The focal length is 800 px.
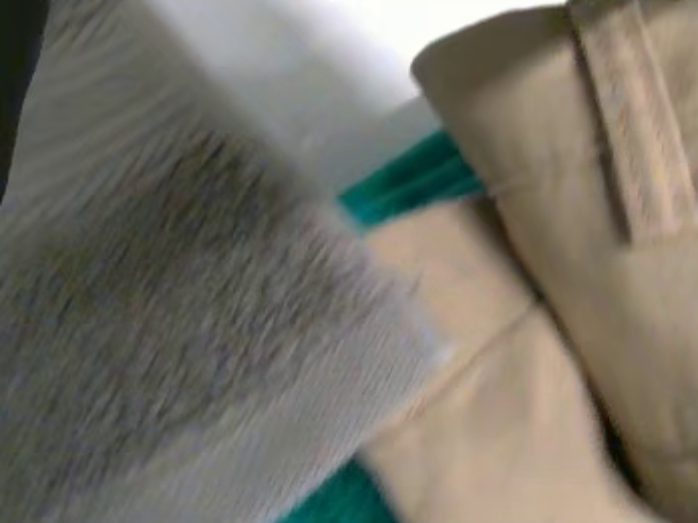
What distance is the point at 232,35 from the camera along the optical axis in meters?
0.214

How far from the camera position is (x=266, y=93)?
0.217 metres

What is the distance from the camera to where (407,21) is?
284 mm

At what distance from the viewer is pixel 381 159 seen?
0.246 metres

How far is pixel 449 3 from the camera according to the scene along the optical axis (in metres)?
0.313

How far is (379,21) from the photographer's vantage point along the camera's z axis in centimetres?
27.0
